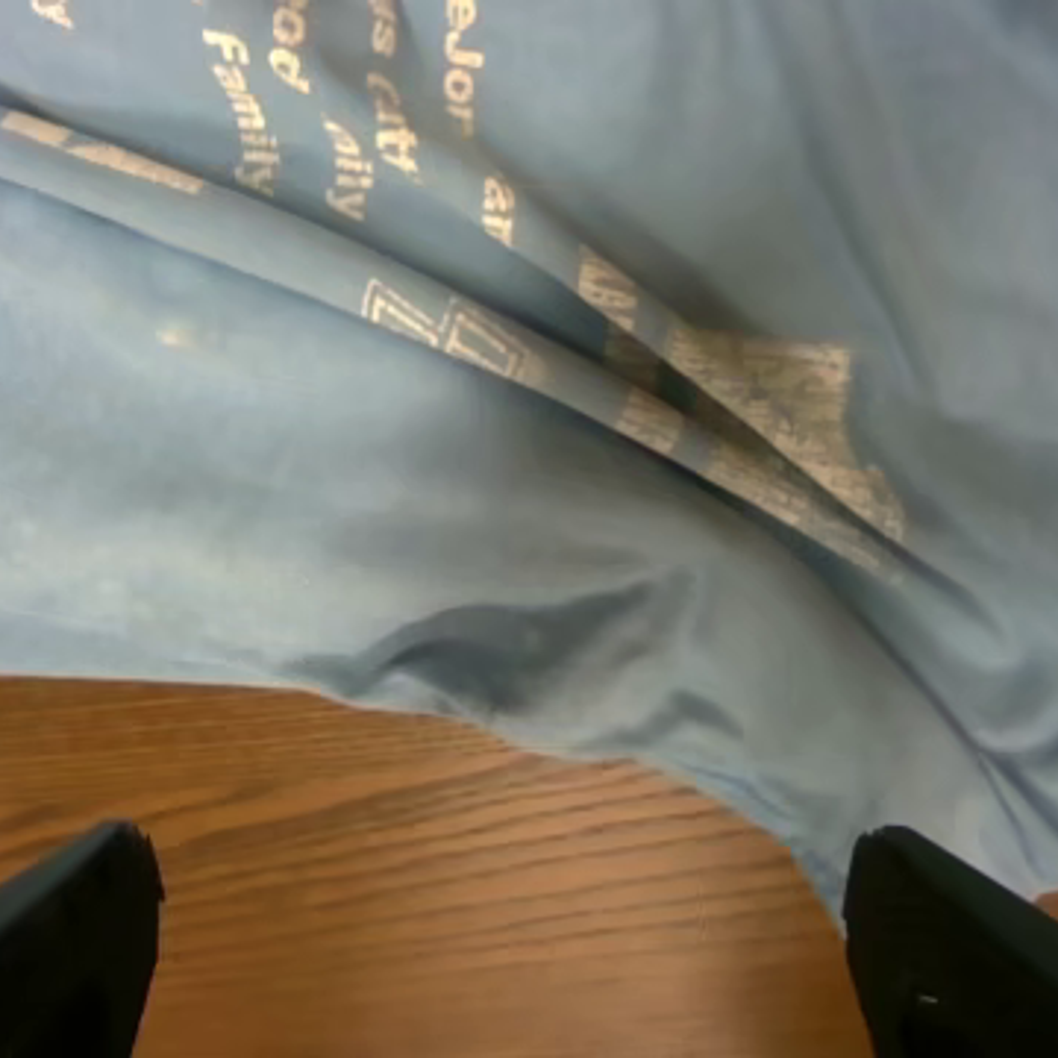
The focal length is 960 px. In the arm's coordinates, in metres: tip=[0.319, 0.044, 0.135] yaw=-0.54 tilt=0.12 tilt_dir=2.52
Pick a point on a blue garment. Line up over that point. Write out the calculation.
Blue garment: at (577, 371)
Going straight down, the gripper lands at: (574, 427)
Offset right in the picture ≈ 0.001 m
Offset up in the picture ≈ 0.014 m
Picture right, in the arm's axes = (cos(yaw), sin(yaw)) = (cos(-0.54), sin(-0.54)) = (0.858, -0.514)
Picture up, in the arm's axes = (-sin(yaw), cos(yaw)) = (0.514, 0.858)
Move = offset right · picture right + offset up · picture up = 0.001 · (0.858, -0.514) + 0.014 · (0.514, 0.858) = (0.008, 0.011) m
Goal = tip + move = (0.319, 0.044) + (0.008, 0.011) = (0.327, 0.055) m
Length of the move = √(0.008² + 0.011²) = 0.014 m
Lined up already (within 0.02 m)? 0.014 < 0.02, so yes
